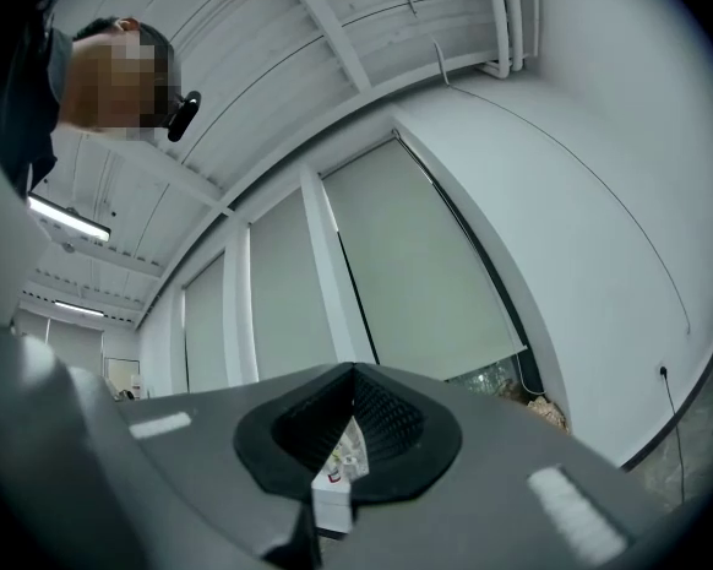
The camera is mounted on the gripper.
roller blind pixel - (431, 271)
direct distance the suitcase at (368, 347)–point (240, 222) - Not found
